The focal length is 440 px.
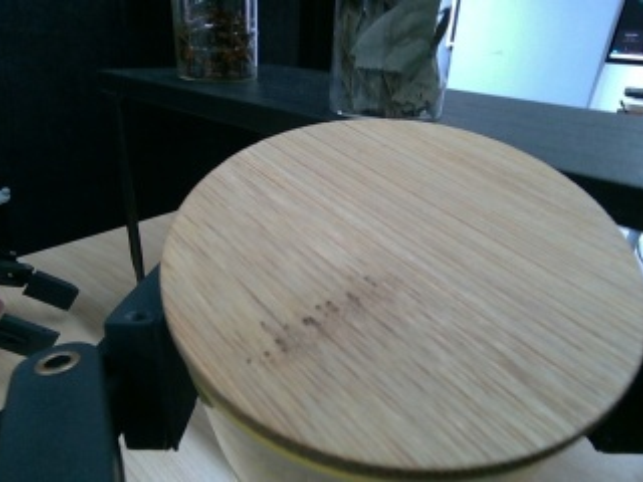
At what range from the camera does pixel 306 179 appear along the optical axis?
0.298 ft

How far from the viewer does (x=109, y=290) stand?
459mm

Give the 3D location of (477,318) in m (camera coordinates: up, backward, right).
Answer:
(-0.011, -0.064, 0.023)

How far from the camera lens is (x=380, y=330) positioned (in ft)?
0.207

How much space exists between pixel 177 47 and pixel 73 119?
1.025 metres

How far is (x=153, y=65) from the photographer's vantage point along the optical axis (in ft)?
4.220

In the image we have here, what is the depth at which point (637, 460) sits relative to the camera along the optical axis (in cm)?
29.9

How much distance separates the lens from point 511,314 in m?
0.065

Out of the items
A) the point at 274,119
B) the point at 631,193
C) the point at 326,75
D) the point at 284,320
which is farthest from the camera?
the point at 326,75

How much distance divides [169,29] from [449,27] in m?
1.287

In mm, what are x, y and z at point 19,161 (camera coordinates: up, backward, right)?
(203, -1119, -771)

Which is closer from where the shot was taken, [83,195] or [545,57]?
[83,195]

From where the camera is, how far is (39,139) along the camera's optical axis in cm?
113.4

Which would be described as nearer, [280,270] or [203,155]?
[280,270]

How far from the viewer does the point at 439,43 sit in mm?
213

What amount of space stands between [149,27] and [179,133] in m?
0.318

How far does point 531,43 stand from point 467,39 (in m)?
0.231
